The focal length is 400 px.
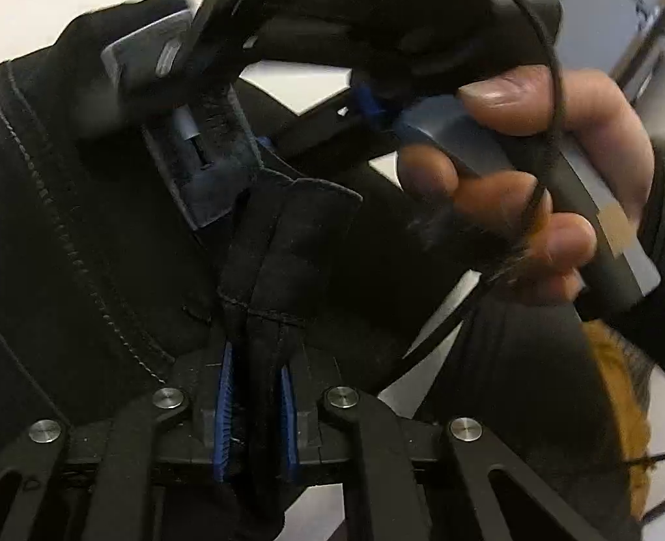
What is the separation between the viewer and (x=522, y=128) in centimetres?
10.5

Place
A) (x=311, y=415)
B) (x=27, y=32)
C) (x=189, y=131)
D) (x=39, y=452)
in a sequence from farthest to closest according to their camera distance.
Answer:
(x=27, y=32) > (x=189, y=131) > (x=311, y=415) > (x=39, y=452)

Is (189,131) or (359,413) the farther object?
(189,131)

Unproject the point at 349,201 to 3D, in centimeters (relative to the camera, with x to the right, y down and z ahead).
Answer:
(0.4, -1.7, 9.9)

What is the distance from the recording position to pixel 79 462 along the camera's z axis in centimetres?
6.2

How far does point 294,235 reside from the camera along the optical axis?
4.00 inches

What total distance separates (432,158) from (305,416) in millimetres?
78

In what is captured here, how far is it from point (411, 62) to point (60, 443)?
0.134 metres

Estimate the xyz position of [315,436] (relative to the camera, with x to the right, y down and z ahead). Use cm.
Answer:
(-0.2, 3.5, 8.1)

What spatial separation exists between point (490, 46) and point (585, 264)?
72 millimetres

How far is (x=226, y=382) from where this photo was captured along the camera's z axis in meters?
0.090

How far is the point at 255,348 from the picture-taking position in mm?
102

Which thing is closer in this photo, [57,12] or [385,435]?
[385,435]

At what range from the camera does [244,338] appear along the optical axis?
10.4 centimetres

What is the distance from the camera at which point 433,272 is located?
0.699 feet

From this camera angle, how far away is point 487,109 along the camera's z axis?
10.4 centimetres

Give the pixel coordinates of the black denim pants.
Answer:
(18,213)

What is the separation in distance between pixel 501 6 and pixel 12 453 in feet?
0.547
